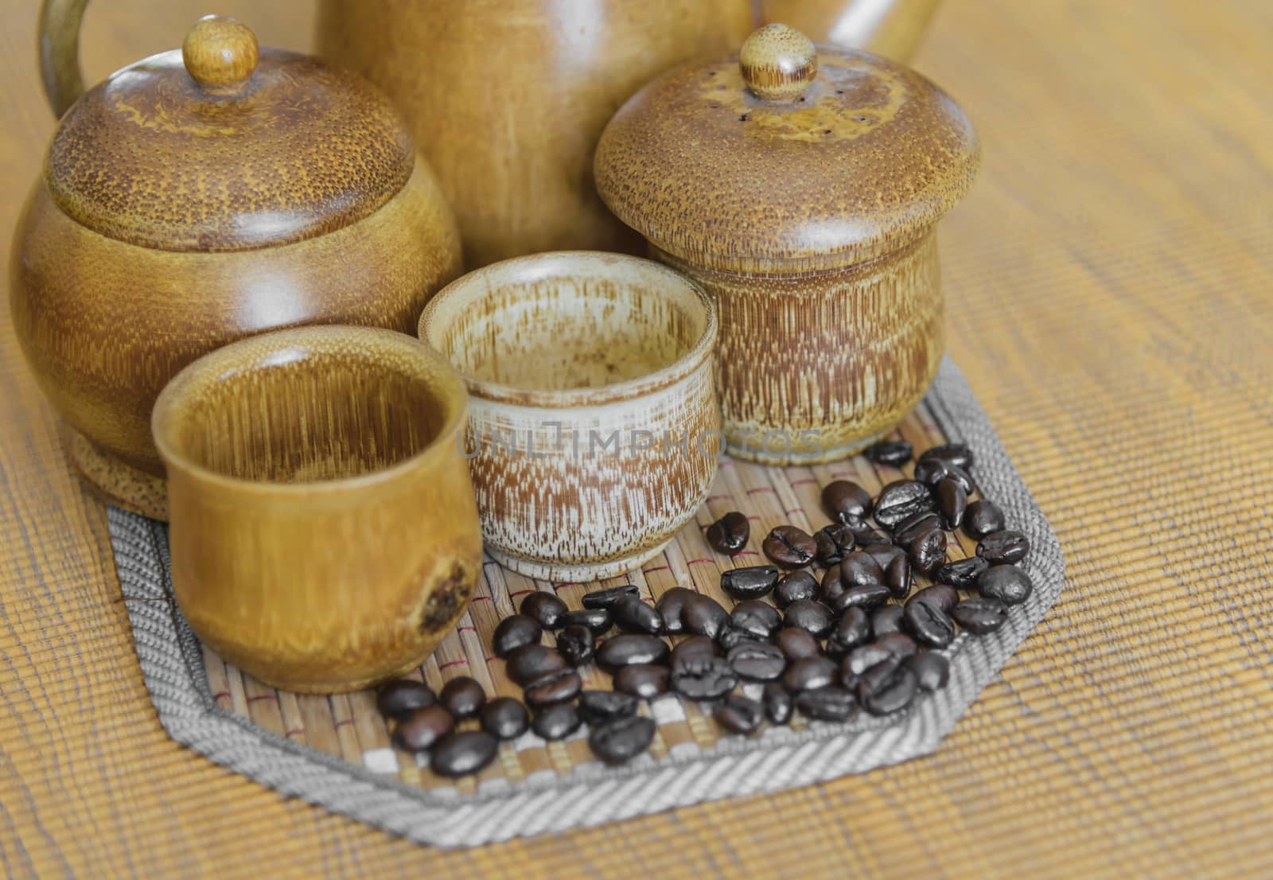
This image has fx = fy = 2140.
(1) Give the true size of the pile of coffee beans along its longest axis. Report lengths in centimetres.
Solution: Roughly 11.3cm.
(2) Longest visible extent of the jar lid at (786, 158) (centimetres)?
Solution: Around 6.9cm, longest side.
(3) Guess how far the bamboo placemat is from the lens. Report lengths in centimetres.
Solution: Roughly 34.6cm.
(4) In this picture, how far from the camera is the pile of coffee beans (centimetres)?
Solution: 36.2cm or so.
